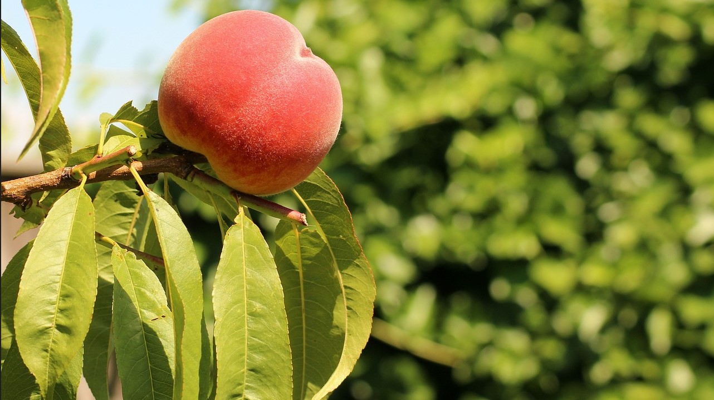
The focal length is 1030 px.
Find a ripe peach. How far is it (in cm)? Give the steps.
Location: (250, 101)
Opposite edges: (185, 40), (318, 162)
Span in pixels = √((318 − 185)² + (162 − 40)²) = 180 px
True span ≈ 6.9 cm
Depth = focal length × true span ÷ span in pixels = 1030 × 6.9 ÷ 180 = 39.5 cm
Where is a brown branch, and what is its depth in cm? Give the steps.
Location: (125, 247)
Opposite edges: (94, 237), (164, 264)
Span in pixels = √((164 − 94)² + (264 − 237)²) = 75 px
True span ≈ 3.0 cm
Depth = focal length × true span ÷ span in pixels = 1030 × 3.0 ÷ 75 = 41.2 cm
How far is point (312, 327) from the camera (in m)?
0.431
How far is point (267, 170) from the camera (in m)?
0.396
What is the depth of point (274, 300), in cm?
38.1
